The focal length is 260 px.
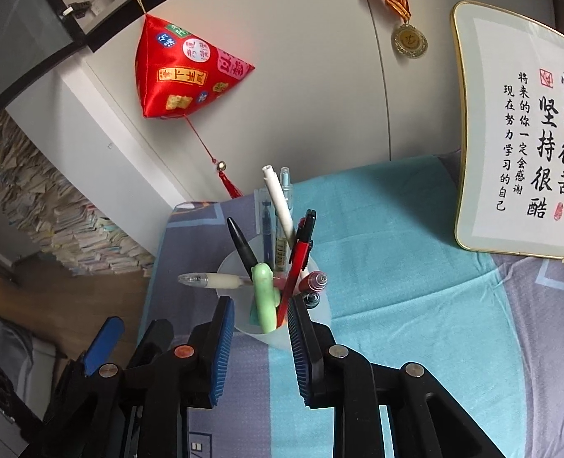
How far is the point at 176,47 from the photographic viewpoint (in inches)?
10.79

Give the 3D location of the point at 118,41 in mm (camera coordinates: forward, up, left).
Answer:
(300, 352, 289)

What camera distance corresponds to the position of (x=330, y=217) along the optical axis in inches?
11.75

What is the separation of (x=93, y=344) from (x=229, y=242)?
207 millimetres

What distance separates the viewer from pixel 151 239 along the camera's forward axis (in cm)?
72.4

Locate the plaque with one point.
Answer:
(521, 136)

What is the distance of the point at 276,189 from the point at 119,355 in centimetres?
115.9

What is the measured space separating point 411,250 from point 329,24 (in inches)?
14.67

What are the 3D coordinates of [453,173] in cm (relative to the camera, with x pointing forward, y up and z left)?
(27.6, 7.3, -22.6)

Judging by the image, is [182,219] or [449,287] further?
[182,219]

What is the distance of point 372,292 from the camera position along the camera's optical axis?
233 mm

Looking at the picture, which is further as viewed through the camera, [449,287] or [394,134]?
[394,134]

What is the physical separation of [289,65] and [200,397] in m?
0.472

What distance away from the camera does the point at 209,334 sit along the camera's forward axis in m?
0.087

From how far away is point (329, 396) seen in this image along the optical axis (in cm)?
6.5

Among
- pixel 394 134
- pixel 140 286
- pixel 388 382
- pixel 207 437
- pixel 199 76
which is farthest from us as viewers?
pixel 140 286

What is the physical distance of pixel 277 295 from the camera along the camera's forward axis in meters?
0.167

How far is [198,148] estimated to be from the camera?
0.532 meters
